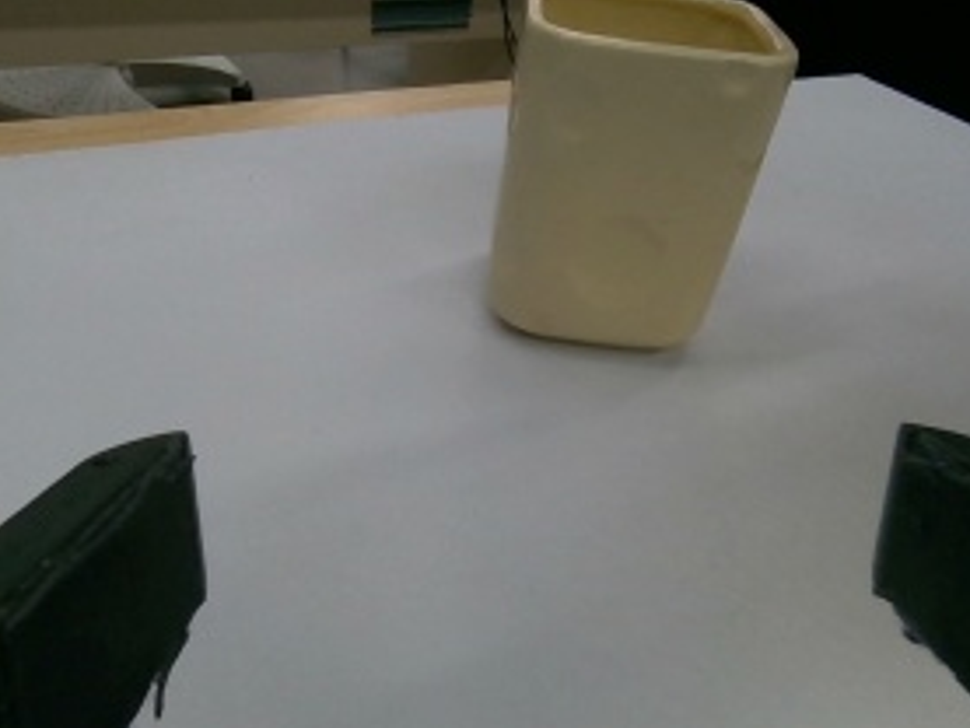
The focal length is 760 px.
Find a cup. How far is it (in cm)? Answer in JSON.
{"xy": [653, 75], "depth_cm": 21.9}
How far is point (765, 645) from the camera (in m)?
0.200
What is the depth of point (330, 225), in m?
0.342
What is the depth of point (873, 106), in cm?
53.9
